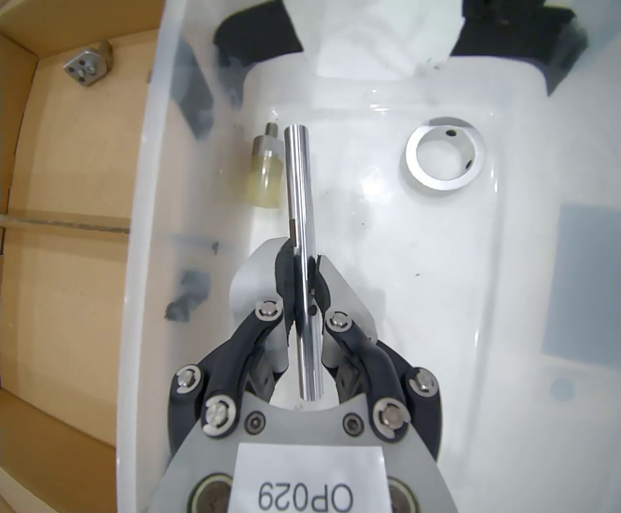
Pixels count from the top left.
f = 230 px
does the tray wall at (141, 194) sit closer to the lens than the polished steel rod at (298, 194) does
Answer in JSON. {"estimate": true}
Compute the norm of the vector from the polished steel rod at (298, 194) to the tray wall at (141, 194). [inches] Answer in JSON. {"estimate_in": 2.9}
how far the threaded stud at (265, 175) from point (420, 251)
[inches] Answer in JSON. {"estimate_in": 4.9}
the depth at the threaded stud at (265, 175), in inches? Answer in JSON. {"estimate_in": 6.8}
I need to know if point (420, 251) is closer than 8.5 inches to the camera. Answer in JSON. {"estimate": true}
